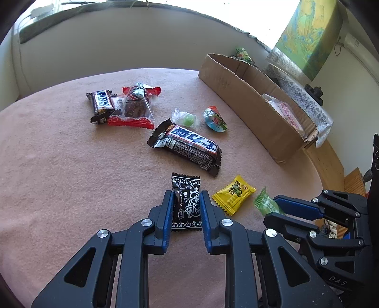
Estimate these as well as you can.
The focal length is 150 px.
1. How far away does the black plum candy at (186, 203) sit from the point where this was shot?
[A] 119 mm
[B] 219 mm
A
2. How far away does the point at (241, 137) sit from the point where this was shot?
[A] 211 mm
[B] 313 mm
A
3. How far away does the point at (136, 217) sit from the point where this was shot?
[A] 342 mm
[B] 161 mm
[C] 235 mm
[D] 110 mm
D
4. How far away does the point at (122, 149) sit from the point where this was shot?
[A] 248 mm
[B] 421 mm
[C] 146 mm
C
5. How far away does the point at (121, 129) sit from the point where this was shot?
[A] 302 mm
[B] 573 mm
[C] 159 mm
C
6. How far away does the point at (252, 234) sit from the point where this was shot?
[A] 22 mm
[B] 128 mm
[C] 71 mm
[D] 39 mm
C
